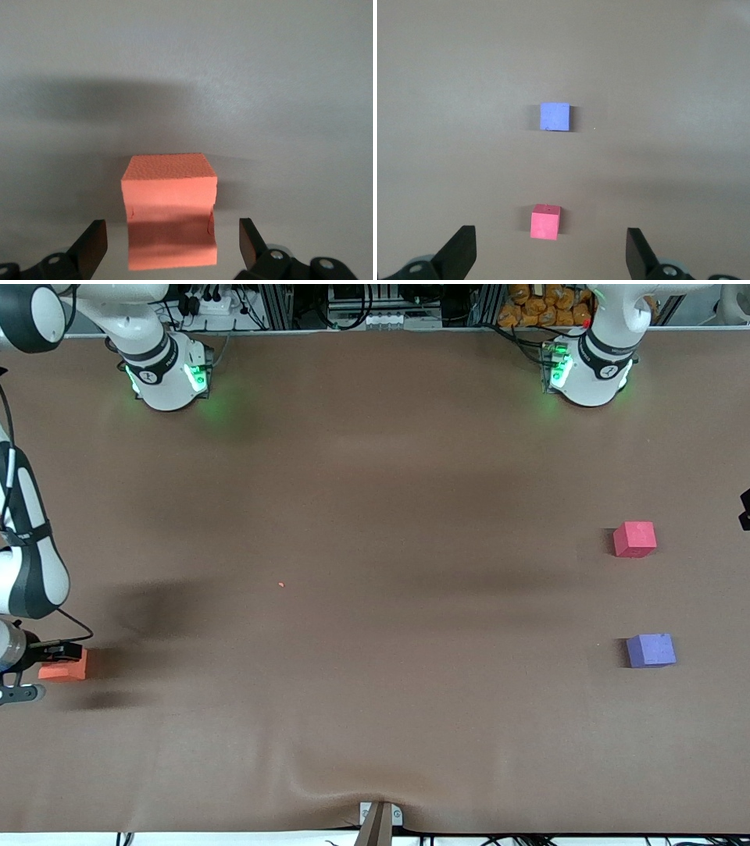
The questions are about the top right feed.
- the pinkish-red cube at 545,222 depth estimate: 22.2 in
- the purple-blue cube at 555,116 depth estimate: 21.5 in
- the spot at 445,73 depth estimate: 24.0 in
